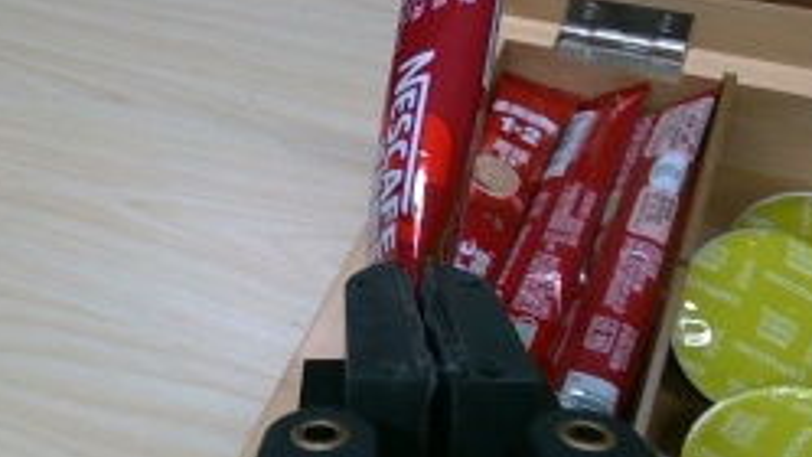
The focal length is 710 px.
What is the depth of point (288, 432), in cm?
7.2
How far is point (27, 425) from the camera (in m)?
0.261
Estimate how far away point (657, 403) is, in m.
0.224
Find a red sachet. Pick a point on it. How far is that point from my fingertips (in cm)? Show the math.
Where the fingertips would meet: pixel (406, 328), depth ≈ 11.2 cm
Red sachet: pixel (542, 275), depth ≈ 18.9 cm
Ahead = object depth - fingertip depth = 18.9 - 11.2 = 7.7 cm
Right of the fingertips ≈ 4.3 cm
Down from the fingertips ≈ -0.8 cm
Straight-line distance = √(ahead² + right² + down²) = √(7.7² + 4.3² + (-0.8)²) = 8.9 cm
